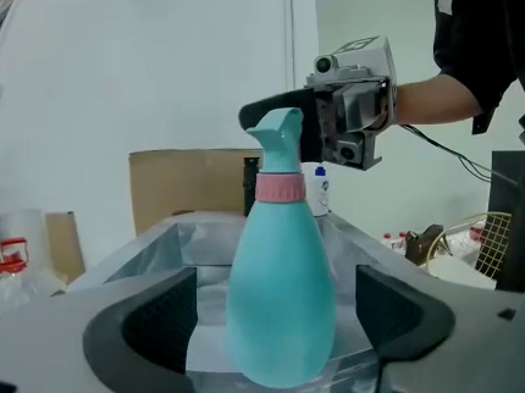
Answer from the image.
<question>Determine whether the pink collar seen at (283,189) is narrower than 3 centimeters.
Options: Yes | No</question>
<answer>Yes</answer>
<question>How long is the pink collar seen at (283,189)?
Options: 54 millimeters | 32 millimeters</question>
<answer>32 millimeters</answer>
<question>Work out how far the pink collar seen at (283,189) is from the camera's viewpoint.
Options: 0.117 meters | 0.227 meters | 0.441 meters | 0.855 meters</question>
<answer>0.117 meters</answer>
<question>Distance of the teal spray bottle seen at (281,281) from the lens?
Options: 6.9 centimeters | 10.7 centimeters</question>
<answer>10.7 centimeters</answer>
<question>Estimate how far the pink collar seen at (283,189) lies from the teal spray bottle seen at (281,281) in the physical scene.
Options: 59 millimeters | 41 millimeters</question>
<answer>59 millimeters</answer>
